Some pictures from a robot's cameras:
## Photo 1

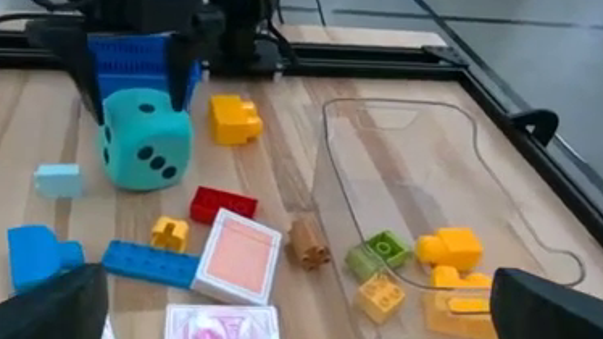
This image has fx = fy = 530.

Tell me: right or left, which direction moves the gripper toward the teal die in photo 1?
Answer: Left.
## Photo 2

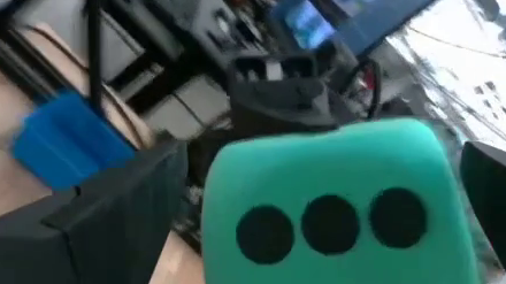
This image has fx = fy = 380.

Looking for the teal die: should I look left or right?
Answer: Right.
